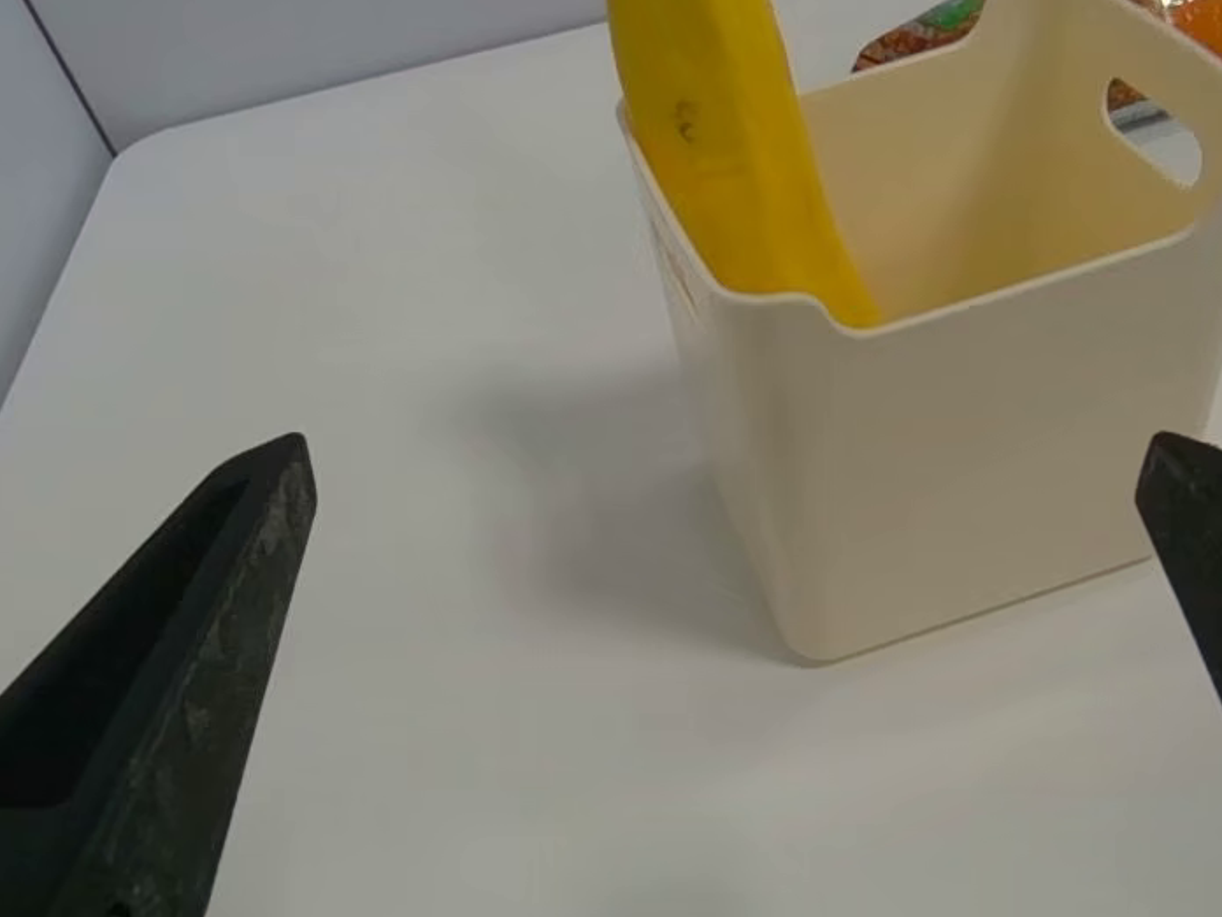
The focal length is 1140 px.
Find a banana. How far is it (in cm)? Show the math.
Position in the image: (713, 113)
Edge pixels: (630, 129), (788, 75)
Size in the image = √((788 − 630)² + (129 − 75)²) = 167 px
True size ≈ 3.6 cm
Distance = focal length × true size ÷ size in the image = 1140 × 3.6 ÷ 167 = 24.6 cm
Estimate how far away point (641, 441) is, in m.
0.373
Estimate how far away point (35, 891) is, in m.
0.067
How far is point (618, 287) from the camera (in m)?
0.435
